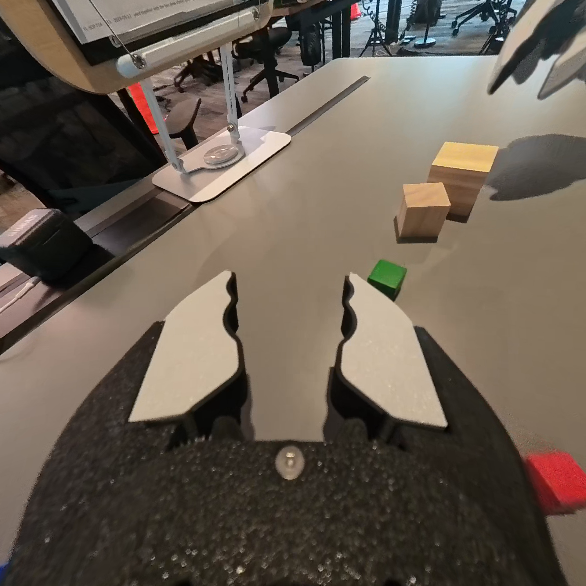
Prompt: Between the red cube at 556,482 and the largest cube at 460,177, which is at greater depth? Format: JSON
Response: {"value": "largest cube"}

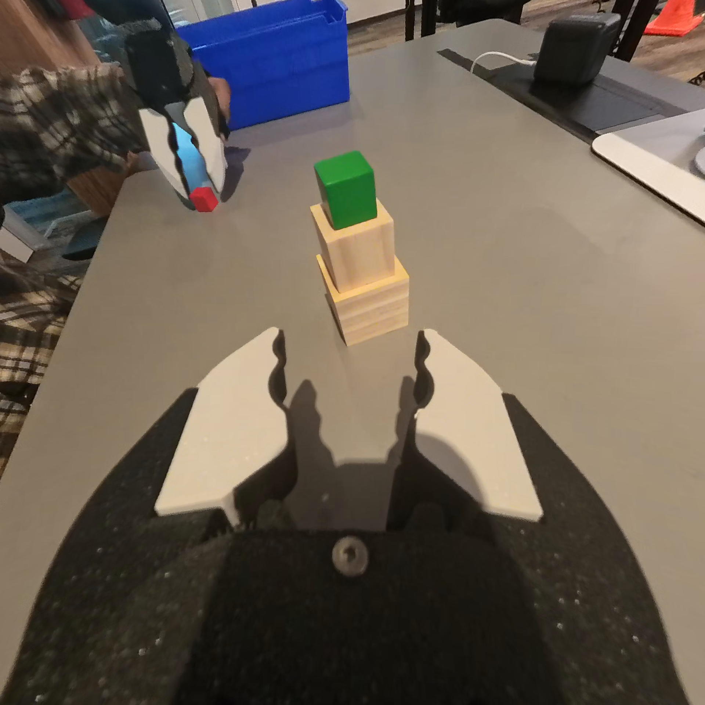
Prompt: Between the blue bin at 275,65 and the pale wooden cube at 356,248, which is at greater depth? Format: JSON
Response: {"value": "blue bin"}

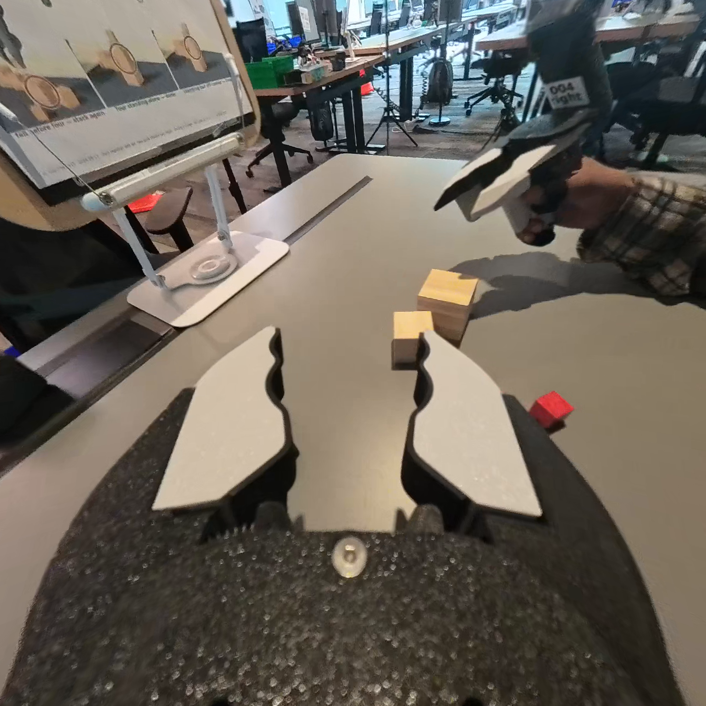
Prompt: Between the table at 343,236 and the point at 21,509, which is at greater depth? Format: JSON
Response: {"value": "table at 343,236"}

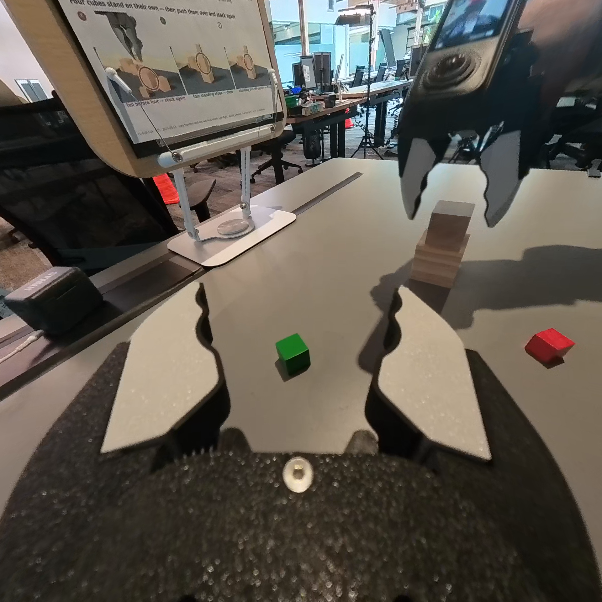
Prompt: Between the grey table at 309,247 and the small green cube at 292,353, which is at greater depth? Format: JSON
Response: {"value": "grey table"}

